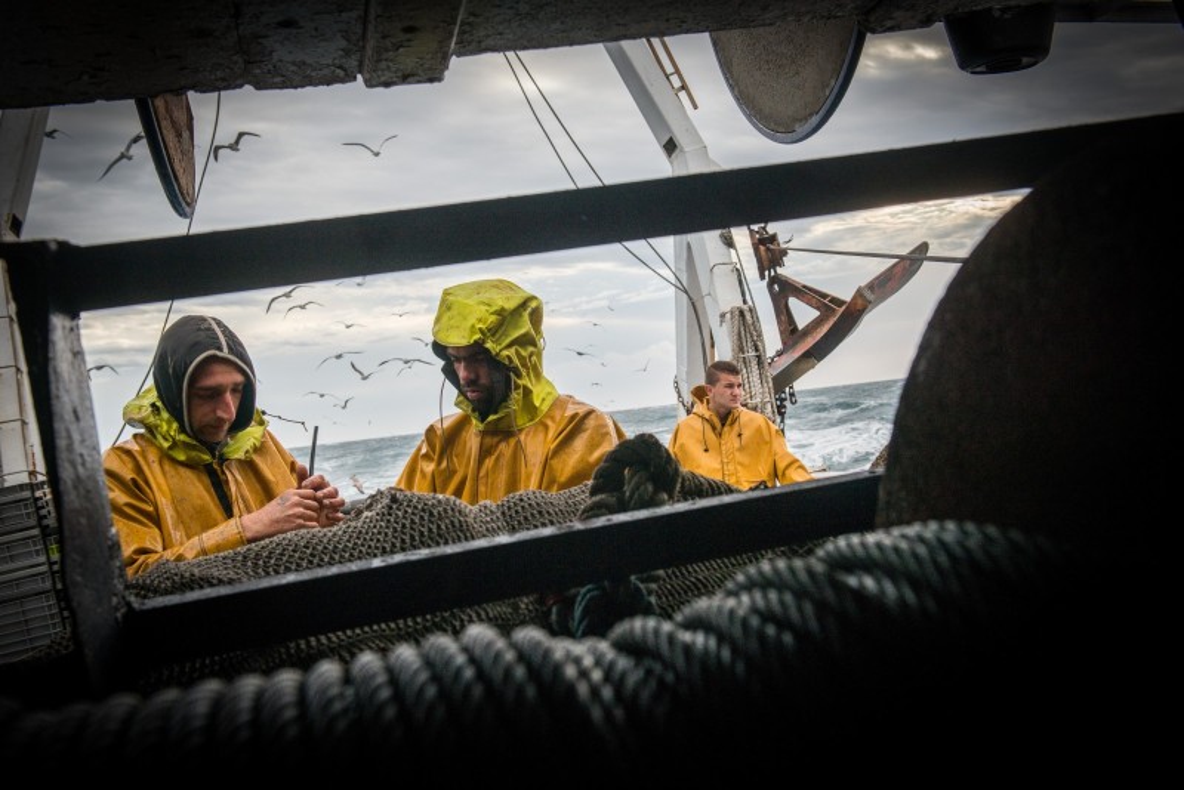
The camera is separated from the man in hooded raincoat at (206,457) by 7.1 ft.
The width of the man in hooded raincoat at (206,457) is 1.8 ft.
